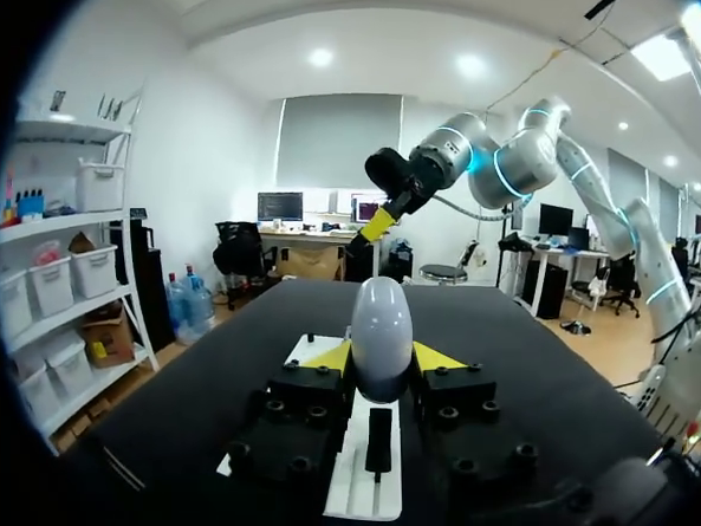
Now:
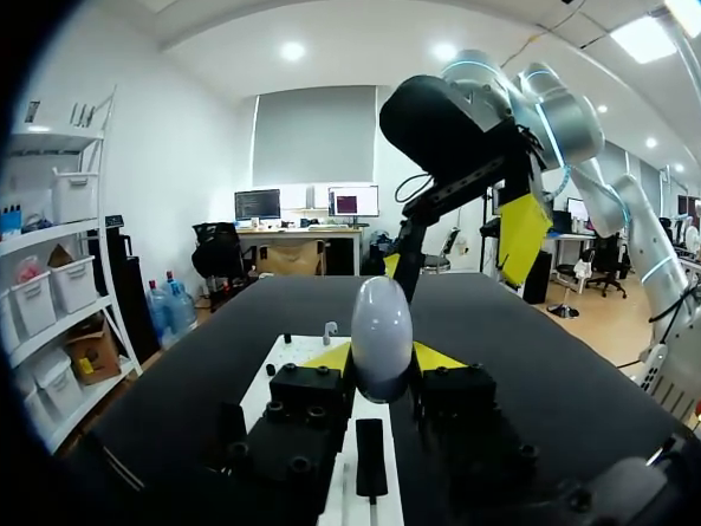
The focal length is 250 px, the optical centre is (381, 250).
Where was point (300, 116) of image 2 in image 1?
[326, 121]
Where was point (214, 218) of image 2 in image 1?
[237, 216]
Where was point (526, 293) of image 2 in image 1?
[540, 308]
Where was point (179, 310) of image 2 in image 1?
[197, 304]
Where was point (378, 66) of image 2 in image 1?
[403, 76]
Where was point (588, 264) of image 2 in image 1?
[602, 282]
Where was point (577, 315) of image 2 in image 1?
[589, 332]
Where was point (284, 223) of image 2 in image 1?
[305, 226]
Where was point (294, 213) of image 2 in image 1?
[317, 216]
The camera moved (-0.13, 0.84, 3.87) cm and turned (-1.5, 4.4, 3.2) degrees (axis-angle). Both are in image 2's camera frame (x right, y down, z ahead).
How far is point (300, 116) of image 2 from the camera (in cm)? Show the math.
In image 1: (326, 121)
Lens distortion: too large to triangulate
Depth by eye ≈ 263.4 cm
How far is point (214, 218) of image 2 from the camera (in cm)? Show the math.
In image 1: (237, 216)
Lens distortion: too large to triangulate
Depth by eye ≈ 239.8 cm
